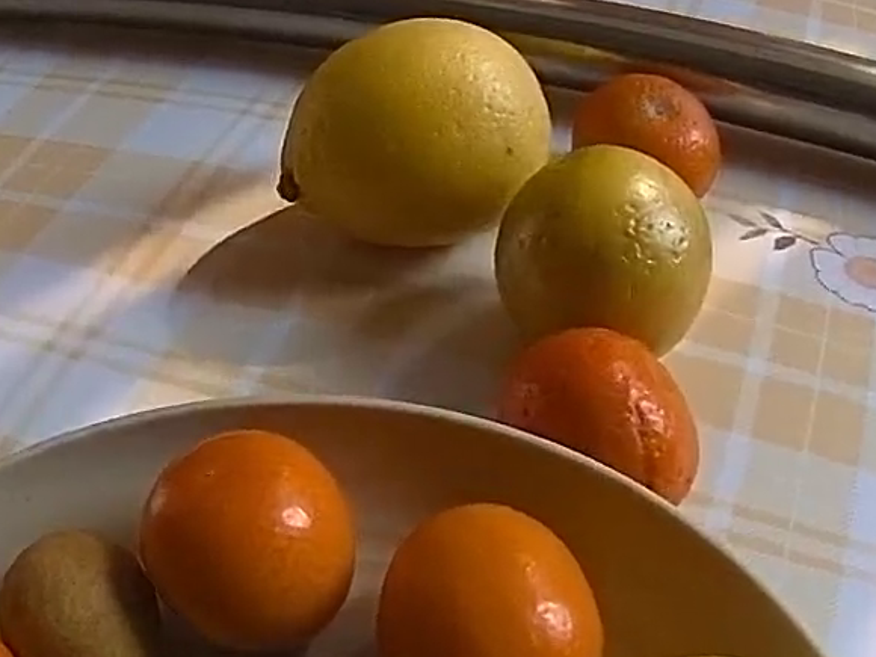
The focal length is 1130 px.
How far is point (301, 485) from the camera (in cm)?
17.8
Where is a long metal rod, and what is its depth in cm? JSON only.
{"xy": [799, 92], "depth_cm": 26.7}
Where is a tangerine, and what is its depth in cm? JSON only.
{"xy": [246, 529], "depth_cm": 17.4}
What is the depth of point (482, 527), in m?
0.174
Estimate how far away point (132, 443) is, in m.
0.203
